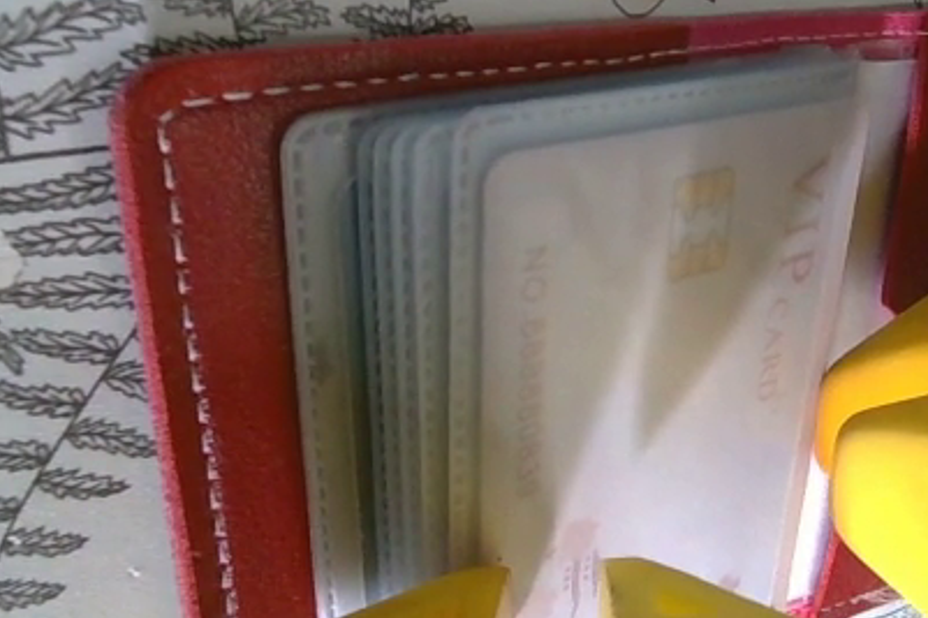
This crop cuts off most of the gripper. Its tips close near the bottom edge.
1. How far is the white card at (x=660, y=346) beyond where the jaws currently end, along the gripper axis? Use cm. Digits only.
1.5
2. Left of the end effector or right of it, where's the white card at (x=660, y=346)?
right
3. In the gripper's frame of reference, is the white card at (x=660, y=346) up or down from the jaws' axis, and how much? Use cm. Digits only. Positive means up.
2.3
